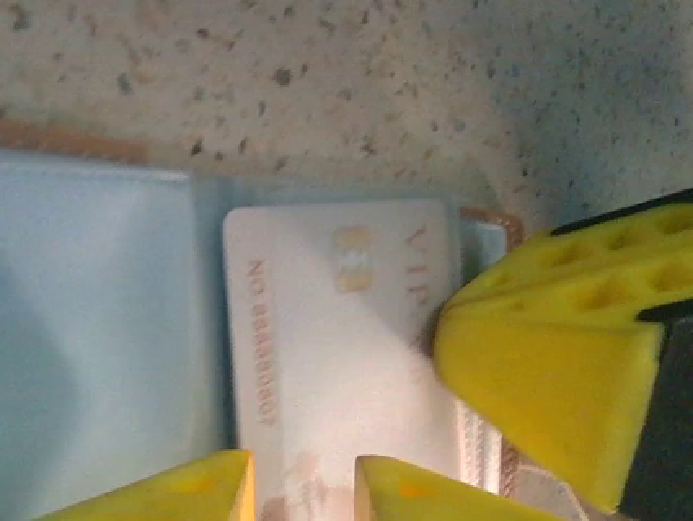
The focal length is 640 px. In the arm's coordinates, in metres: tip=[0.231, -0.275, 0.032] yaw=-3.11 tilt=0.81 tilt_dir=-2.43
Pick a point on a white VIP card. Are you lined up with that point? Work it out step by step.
White VIP card: at (328, 338)
Spot straight below the gripper: (255, 466)
Gap right in the picture ≈ 0.016 m
Gap up in the picture ≈ 0.020 m
Picture right, in the arm's axes = (cos(yaw), sin(yaw)) = (cos(-3.11), sin(-3.11)) = (-1.000, -0.032)
Picture up, in the arm's axes = (-sin(yaw), cos(yaw)) = (0.032, -1.000)
Move = gap right × picture right + gap up × picture up = 0.016 × (-1.000, -0.032) + 0.020 × (0.032, -1.000) = (-0.015, -0.021) m
Goal = tip + move = (0.231, -0.275) + (-0.015, -0.021) = (0.216, -0.296) m
Distance to move = √((-0.015)² + (-0.021)²) = 0.026 m
Lined up (within 0.02 m)? 0.026 ≥ 0.02, so no
